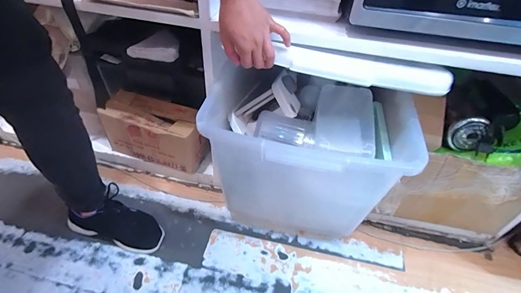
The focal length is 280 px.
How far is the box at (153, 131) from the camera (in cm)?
78.5
